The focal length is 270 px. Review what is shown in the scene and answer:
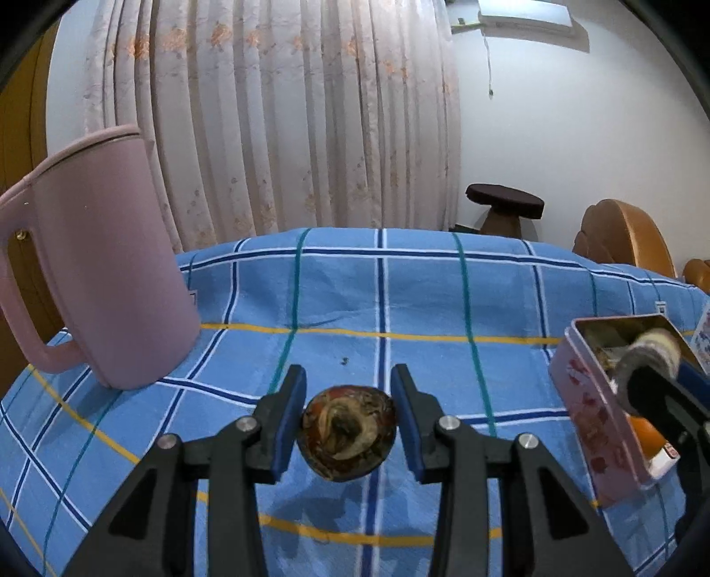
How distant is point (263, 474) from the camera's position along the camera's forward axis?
0.063 metres

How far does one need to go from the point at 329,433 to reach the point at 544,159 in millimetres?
2512

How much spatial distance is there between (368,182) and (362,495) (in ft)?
4.426

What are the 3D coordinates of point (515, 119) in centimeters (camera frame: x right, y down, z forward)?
(139.0, -152.0, 152.3)

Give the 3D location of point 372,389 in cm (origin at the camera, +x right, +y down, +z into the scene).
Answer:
(1.0, 3.4, 10.5)

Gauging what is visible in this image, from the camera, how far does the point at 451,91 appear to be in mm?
1558

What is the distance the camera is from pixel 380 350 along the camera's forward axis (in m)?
0.214

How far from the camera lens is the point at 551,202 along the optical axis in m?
1.699

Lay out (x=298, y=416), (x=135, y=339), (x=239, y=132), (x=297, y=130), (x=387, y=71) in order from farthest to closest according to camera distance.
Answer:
(x=387, y=71), (x=297, y=130), (x=239, y=132), (x=135, y=339), (x=298, y=416)

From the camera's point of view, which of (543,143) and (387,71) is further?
(543,143)

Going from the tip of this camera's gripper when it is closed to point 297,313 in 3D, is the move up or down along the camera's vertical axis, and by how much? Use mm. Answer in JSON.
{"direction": "up", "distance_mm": 26}

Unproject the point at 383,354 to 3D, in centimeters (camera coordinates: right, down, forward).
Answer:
(2.9, 4.0, 21.1)

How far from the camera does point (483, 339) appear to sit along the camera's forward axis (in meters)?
0.213

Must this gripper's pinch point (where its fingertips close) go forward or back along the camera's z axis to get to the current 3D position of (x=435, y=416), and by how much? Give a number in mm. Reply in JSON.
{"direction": "back", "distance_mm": 49}

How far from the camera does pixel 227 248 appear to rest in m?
0.286

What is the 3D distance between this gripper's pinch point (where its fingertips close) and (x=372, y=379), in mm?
70

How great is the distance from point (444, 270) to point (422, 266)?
0.070 feet

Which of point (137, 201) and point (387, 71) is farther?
point (387, 71)

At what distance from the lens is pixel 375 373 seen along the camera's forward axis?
0.653 ft

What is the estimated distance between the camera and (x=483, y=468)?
0.055m

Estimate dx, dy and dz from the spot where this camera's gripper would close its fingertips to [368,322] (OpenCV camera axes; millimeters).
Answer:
(19, -19, 103)

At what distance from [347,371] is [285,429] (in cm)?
12.4

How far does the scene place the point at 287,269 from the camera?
0.257 metres

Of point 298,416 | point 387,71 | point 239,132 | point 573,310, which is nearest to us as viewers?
point 298,416

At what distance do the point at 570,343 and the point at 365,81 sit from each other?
1.372 meters

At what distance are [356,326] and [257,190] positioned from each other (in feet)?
2.789

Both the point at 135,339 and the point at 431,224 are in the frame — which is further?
the point at 431,224
